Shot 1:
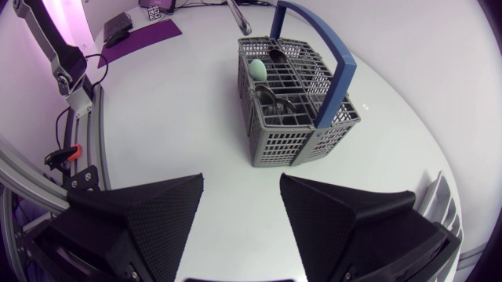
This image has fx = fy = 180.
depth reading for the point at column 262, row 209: 25 centimetres
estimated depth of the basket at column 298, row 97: 23 centimetres
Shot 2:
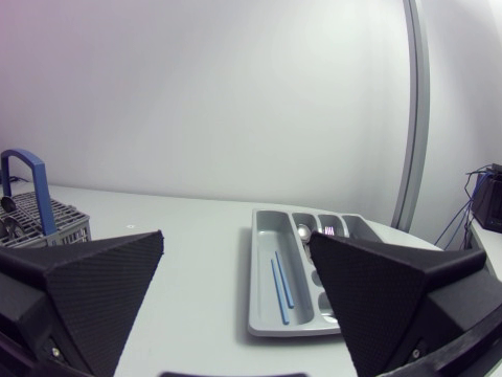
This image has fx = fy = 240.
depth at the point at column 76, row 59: 63 centimetres
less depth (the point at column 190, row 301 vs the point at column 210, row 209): the point at column 190, row 301
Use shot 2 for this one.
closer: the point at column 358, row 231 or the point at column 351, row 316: the point at column 351, row 316
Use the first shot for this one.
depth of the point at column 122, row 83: 40 centimetres
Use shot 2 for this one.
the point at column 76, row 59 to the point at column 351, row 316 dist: 104 centimetres
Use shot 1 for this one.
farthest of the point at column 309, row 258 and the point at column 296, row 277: the point at column 296, row 277
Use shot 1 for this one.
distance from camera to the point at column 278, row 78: 25 centimetres
